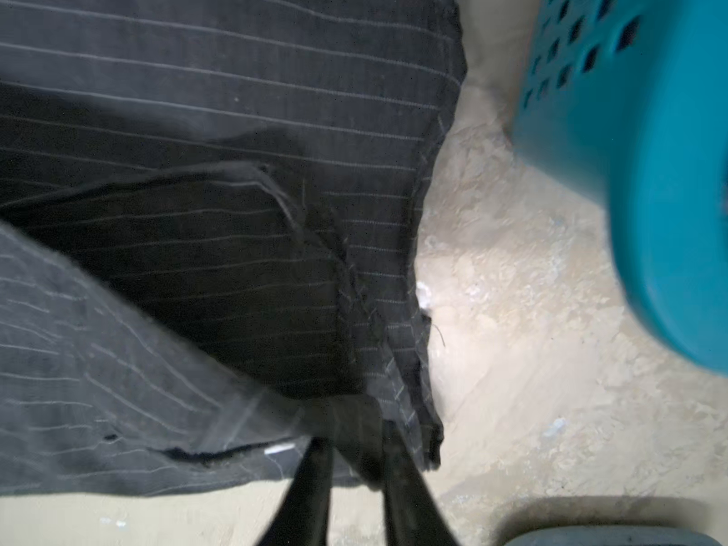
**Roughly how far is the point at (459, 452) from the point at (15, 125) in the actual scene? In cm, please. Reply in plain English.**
Straight-line distance, the point at (459, 452) to the point at (15, 125): 25.3 centimeters.

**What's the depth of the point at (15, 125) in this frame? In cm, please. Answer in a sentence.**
The point at (15, 125) has a depth from the camera of 10.7 centimeters.

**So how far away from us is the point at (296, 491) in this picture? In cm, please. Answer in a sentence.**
Relative to the camera, the point at (296, 491) sits at a depth of 6.7 centimeters.

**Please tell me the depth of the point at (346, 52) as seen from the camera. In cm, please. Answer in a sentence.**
In camera coordinates, the point at (346, 52) has a depth of 11.1 centimeters.

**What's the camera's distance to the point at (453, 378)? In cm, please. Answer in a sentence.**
The depth of the point at (453, 378) is 17.5 centimeters.

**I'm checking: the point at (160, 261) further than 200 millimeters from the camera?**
no

